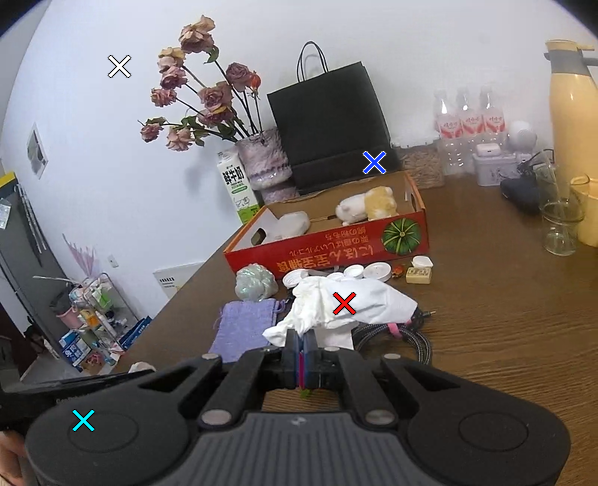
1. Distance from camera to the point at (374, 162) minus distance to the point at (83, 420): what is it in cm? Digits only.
53.9
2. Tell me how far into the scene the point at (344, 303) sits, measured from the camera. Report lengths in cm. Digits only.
14.5
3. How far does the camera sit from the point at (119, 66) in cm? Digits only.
69.5
